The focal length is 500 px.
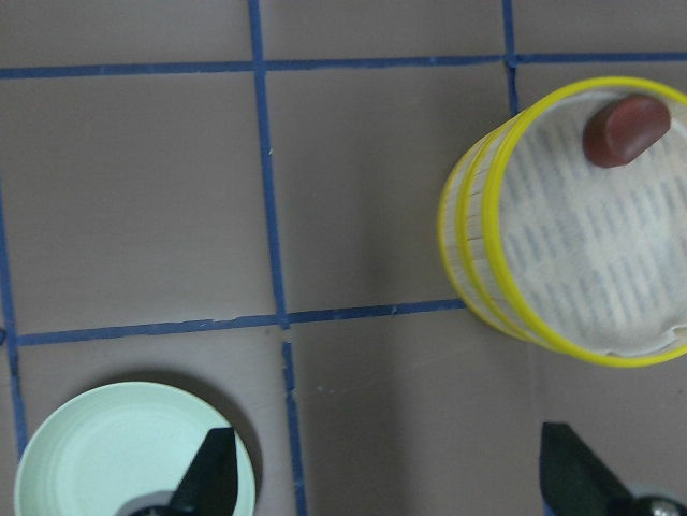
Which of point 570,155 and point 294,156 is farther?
point 294,156

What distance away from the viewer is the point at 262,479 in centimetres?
46.6

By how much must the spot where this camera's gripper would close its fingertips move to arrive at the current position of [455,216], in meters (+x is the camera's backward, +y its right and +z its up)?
(-0.269, 0.082, 0.095)

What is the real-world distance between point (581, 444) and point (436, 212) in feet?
1.20

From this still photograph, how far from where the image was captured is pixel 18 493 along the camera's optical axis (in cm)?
41.9

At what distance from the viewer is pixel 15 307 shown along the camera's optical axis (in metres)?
0.45

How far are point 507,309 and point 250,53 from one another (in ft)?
1.07

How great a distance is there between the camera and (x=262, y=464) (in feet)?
1.53

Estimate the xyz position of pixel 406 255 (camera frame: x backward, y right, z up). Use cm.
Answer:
(-48.1, 5.8, 0.4)

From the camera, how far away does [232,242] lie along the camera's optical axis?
1.526 feet

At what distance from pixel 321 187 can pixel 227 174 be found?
3.50 inches

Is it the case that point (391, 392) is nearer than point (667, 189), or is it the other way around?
point (667, 189)

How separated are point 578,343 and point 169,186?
1.228ft

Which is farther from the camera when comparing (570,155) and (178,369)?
(178,369)

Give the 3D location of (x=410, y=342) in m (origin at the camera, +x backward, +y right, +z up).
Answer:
(-0.481, 0.062, -0.080)

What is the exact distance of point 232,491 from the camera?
0.14 m

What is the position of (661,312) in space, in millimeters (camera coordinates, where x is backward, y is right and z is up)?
(-407, 259, -43)

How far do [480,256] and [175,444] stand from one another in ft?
1.05

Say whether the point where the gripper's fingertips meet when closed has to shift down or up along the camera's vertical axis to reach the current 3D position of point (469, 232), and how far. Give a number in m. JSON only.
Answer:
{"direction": "up", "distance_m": 0.079}

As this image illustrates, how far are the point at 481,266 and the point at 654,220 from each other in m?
0.15

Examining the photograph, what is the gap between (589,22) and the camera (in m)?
0.50

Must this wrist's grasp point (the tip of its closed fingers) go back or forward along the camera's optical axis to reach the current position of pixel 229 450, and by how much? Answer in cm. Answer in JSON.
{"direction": "back", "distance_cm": 2.2}

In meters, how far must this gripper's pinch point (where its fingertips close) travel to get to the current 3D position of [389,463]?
0.35

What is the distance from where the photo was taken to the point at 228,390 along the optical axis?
464 mm

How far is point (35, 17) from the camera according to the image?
44.9cm
